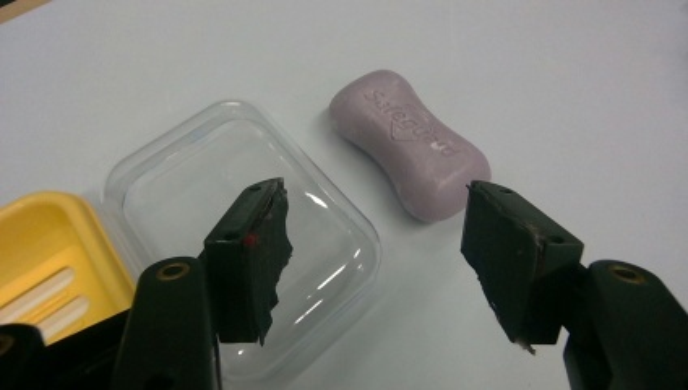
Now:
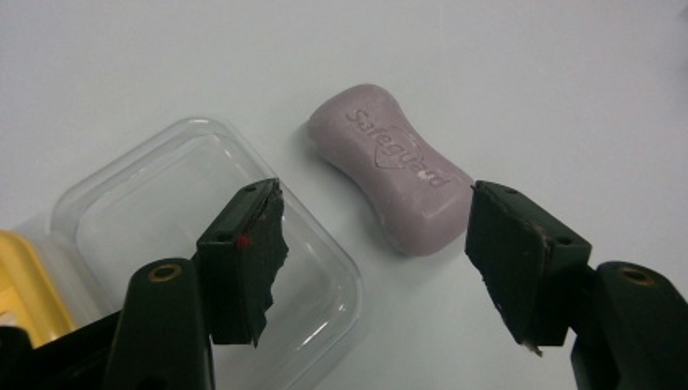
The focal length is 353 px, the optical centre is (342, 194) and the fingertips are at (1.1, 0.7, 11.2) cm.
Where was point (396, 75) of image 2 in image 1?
[412, 66]
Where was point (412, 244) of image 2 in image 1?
[426, 209]
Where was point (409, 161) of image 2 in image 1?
[422, 134]
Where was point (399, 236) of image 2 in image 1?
[414, 202]
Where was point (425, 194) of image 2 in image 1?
[438, 162]
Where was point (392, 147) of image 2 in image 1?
[406, 122]
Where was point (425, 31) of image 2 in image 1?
[438, 27]
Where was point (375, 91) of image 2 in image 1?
[391, 76]
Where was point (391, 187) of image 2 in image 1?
[406, 157]
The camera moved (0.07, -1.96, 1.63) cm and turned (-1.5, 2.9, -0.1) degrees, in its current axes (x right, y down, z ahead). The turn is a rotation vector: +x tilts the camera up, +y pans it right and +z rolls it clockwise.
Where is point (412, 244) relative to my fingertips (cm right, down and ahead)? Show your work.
Same point in image 1: (426, 209)
Lens distortion: small
Corrected for the turn = (426, 209) rotated by (1.5, -2.9, 0.1) degrees = (407, 200)
Disparity in y = 200 - 244 = -44 px
Pixels from centre = 200 - 194 = 6 px
Depth = (focal length * move down - pixels from centre * move ahead) / disparity = (353 * (-1.96) - 6 * 1.63) / (-44) = (-691.88 - 9.78) / (-44) = -701.66 / (-44) = 15.9 cm
Right of the camera = (x - centre x) * depth / focal length = (412 - 342) * 15.9 / 353 = 3.2 cm
Down from the camera = (y - centre y) * depth / focal length = (244 - 194) * 15.9 / 353 = 2.3 cm
Offset = (right, down, depth) - fingertips = (3.2, 2.3, 15.9) - (1.1, 0.7, 11.2) = (2.1, 1.6, 4.7) cm
Is that point where the fingertips would close? no
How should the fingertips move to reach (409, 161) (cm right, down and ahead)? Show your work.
Same point in image 1: (422, 134)
Lens distortion: small
Corrected for the turn = (422, 134) rotated by (1.5, -2.9, 0.1) degrees = (404, 125)
Disparity in y = 125 - 161 = -36 px
Pixels from centre = 125 - 194 = -69 px
Depth = (focal length * move down - pixels from centre * move ahead) / disparity = (353 * (-1.96) - (-69) * 1.63) / (-36) = (-691.88 - (-112.47)) / (-36) = -579.41 / (-36) = 16.1 cm
Right of the camera = (x - centre x) * depth / focal length = (409 - 342) * 16.1 / 353 = 3.1 cm
Down from the camera = (y - centre y) * depth / focal length = (161 - 194) * 16.1 / 353 = -1.5 cm
Offset = (right, down, depth) - fingertips = (3.1, -1.5, 16.1) - (1.1, 0.7, 11.2) = (2.0, -2.2, 4.9) cm
Is that point where the fingertips would close? no
